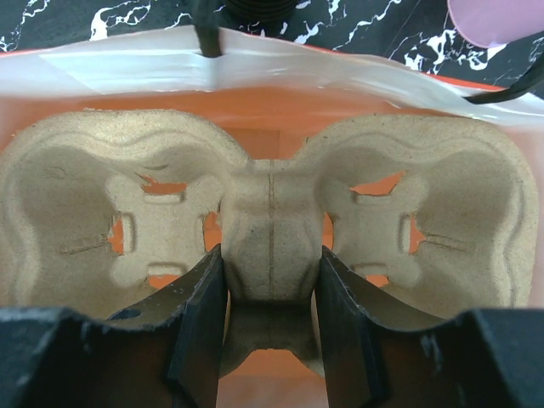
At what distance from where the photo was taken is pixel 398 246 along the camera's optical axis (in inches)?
6.55

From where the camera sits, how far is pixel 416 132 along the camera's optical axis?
0.119 m

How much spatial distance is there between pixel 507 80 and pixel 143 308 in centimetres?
44.0

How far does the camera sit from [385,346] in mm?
51

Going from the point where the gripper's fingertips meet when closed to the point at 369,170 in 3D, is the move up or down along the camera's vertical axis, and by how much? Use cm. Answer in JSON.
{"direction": "up", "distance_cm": 3.5}

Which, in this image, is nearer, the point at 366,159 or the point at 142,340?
the point at 142,340

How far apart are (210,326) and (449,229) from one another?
11.4cm

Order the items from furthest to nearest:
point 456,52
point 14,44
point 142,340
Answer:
point 456,52, point 14,44, point 142,340

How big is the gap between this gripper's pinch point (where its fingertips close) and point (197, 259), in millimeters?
37

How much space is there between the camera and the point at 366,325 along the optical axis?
0.062m

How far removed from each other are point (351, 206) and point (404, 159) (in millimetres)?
42

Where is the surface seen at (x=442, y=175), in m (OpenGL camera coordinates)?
(0.073, 0.014, -0.144)

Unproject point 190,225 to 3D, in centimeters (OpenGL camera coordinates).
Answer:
(-4.0, -0.9, -15.7)

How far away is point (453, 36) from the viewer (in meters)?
0.347

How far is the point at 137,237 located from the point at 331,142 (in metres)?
0.101

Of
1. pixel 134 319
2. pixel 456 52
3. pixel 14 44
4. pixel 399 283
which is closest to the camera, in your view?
pixel 134 319

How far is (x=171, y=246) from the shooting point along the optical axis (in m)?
0.159

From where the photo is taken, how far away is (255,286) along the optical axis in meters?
0.120

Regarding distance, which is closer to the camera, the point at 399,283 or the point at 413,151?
the point at 413,151

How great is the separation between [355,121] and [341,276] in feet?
0.175

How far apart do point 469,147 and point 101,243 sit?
6.37 inches

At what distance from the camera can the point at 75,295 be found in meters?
0.140

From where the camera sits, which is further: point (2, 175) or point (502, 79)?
point (502, 79)

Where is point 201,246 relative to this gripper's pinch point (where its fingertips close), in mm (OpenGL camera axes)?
(-34, 1, -9)

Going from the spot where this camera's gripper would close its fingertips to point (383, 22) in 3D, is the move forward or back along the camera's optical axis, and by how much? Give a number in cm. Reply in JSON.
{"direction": "forward", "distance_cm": 18.4}

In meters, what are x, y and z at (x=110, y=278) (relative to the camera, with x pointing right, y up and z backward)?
(-0.078, -0.033, -0.156)

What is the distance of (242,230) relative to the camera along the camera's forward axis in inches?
4.61
